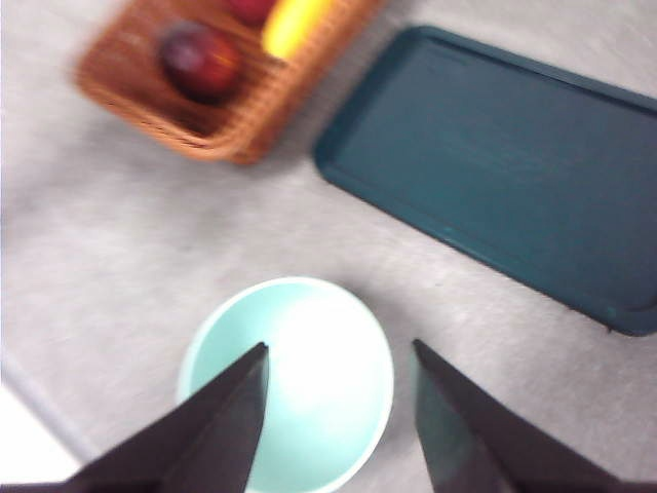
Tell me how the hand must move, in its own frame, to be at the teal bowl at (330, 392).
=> Left 5 mm, down 125 mm, forward 140 mm
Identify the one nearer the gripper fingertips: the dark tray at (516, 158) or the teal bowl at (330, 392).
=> The teal bowl
